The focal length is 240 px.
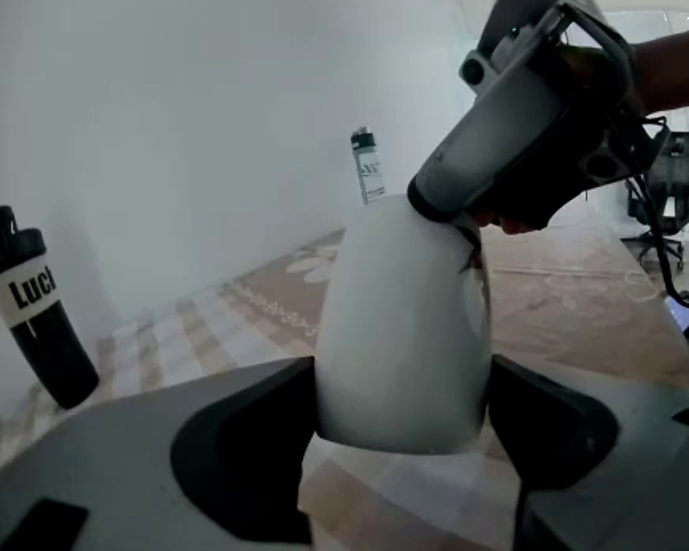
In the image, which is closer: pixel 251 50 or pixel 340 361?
pixel 340 361

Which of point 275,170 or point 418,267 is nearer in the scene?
point 418,267

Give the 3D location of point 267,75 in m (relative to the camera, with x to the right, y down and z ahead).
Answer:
(-0.207, -0.449, 0.449)

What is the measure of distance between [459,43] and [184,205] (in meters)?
2.092

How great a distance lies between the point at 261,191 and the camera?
509mm

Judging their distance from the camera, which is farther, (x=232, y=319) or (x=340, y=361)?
(x=232, y=319)

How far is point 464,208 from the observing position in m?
0.081

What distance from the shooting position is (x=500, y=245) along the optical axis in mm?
306

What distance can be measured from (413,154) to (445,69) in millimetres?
787

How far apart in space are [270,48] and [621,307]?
2.560 feet

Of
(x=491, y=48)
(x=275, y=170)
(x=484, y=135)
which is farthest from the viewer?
(x=275, y=170)

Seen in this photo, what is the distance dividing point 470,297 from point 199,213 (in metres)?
0.496

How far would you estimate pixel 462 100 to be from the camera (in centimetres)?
122.3

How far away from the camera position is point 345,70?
582mm

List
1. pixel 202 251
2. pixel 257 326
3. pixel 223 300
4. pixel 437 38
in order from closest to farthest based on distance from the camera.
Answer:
1. pixel 257 326
2. pixel 223 300
3. pixel 202 251
4. pixel 437 38

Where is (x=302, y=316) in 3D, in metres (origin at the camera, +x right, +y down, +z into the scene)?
(-0.048, 0.047, 0.283)

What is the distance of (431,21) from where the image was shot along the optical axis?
0.854m

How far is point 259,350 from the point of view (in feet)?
0.799

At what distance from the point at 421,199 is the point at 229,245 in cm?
48.0

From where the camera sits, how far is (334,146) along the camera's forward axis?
613mm

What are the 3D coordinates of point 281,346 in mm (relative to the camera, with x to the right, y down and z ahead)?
(-62, 70, 239)

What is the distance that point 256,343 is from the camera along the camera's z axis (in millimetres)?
254

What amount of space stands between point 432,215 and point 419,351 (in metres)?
0.050
